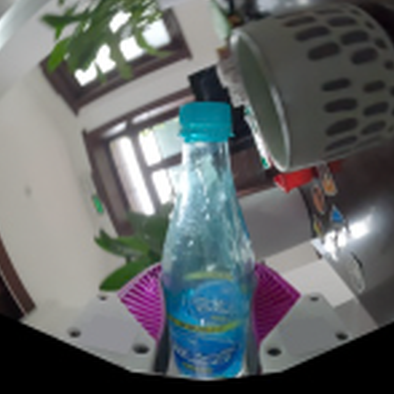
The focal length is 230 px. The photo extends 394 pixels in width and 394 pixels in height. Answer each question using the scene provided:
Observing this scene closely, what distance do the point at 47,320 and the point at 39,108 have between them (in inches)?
116.78

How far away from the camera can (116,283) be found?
0.559 metres

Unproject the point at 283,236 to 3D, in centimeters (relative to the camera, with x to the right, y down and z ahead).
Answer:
(18.6, 9.2, 48.6)

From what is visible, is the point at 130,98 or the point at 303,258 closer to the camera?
the point at 303,258

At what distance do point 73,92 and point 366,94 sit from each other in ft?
13.288

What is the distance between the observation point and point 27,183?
245.3 cm

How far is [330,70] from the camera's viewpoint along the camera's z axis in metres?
0.097

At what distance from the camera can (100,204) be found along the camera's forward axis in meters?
3.709

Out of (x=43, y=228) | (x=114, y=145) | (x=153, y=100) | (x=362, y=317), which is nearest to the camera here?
(x=362, y=317)

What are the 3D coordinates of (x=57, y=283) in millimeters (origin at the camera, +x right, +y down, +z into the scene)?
(-1798, 1168, 2478)

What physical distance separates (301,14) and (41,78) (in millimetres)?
4150

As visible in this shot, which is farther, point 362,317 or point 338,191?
point 362,317

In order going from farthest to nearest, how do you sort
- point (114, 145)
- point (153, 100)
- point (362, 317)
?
point (114, 145) > point (153, 100) > point (362, 317)

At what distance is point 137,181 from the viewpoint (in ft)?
12.970

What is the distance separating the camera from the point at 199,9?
109.46 inches

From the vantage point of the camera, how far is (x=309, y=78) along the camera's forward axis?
0.104 meters

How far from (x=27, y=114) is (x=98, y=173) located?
1504 mm

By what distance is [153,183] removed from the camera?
3945 millimetres

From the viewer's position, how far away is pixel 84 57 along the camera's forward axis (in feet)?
1.708

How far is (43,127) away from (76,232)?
5.526ft

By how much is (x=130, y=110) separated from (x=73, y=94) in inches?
41.48

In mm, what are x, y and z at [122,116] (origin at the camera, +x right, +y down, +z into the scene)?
(-1181, -1216, 3352)

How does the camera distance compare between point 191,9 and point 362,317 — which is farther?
point 191,9
